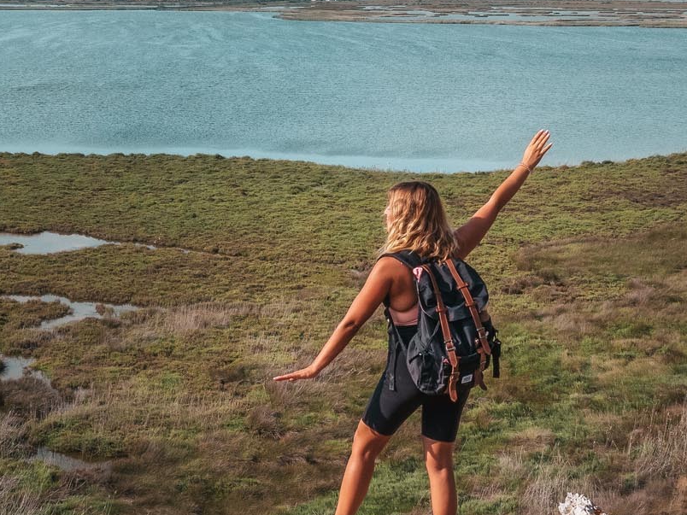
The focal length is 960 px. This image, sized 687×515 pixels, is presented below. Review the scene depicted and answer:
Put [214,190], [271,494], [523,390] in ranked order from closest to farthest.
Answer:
1. [271,494]
2. [523,390]
3. [214,190]

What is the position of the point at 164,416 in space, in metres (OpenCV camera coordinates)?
(-3.43, 3.03, 18.35)

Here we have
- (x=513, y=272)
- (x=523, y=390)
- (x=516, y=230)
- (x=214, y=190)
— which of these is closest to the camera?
(x=523, y=390)

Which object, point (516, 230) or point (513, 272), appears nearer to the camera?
point (513, 272)

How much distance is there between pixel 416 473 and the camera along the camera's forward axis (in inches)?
603

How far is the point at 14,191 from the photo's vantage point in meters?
40.4

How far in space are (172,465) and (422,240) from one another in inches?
455

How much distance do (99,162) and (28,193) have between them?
23.4ft

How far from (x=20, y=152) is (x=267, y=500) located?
40.2m

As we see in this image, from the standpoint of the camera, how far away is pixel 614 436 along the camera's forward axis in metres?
16.6

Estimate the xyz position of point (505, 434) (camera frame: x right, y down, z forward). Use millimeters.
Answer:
(2813, 3081, 16948)

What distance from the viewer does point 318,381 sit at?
20.7 meters

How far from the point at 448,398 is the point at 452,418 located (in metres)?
0.24

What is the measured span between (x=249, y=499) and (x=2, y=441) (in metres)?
4.83

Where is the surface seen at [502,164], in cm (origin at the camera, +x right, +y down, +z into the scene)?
(836, -491, 5087)

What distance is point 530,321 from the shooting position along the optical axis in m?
23.9

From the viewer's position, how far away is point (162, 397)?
19.3m

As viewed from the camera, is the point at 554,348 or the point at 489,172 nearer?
the point at 554,348

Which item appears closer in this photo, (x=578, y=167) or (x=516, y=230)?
(x=516, y=230)

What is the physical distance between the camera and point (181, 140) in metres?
55.7

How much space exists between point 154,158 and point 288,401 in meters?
31.1

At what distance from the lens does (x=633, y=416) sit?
17.5 m

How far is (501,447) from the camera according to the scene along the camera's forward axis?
16319 millimetres
